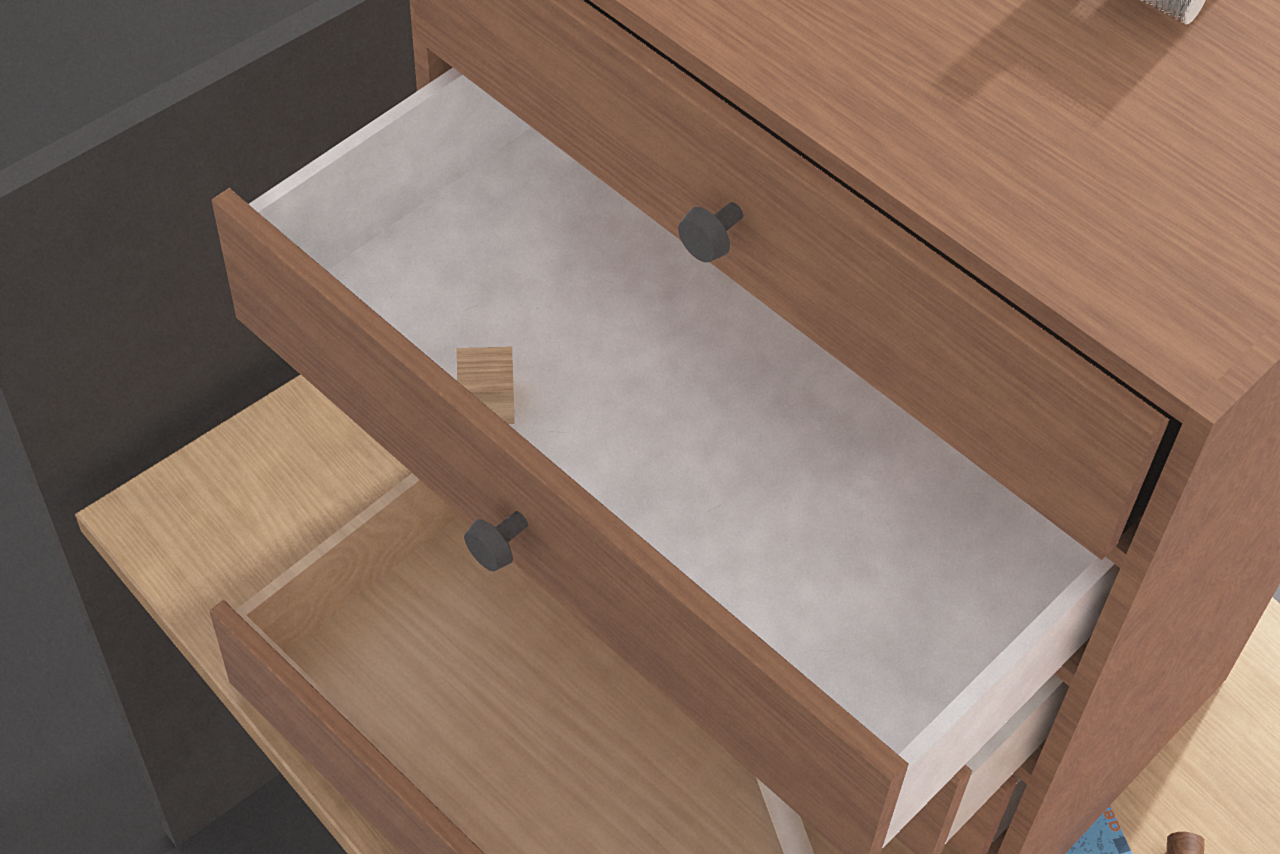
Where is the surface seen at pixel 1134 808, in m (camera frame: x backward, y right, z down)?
(-1.388, 0.339, 0.261)

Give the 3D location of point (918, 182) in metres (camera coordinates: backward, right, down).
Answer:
(-0.909, 0.125, -0.110)

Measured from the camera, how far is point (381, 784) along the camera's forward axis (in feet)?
4.149

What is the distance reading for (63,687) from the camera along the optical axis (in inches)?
83.89

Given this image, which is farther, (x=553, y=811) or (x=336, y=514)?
(x=336, y=514)

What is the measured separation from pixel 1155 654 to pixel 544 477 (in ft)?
1.223

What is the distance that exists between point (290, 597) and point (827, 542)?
455mm

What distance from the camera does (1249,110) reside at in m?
0.942

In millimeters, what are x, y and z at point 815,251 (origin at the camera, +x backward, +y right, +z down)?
(-953, 83, -83)

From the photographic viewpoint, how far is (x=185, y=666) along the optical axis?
1.813m

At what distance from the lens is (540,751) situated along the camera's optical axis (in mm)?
1380

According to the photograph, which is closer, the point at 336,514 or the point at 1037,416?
the point at 1037,416

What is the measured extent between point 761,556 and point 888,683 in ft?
0.316

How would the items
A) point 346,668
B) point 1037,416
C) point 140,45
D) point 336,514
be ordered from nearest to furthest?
point 1037,416, point 346,668, point 336,514, point 140,45

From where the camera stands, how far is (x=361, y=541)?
140.0 centimetres

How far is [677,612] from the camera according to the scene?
37.12 inches

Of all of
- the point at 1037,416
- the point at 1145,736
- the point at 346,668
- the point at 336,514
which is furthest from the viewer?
the point at 336,514

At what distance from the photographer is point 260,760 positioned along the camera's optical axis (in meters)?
2.033

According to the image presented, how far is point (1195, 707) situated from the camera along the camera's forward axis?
141.0 cm

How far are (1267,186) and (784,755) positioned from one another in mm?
342

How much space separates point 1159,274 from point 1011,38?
152 millimetres

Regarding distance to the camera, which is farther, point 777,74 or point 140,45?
point 140,45

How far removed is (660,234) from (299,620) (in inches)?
16.12
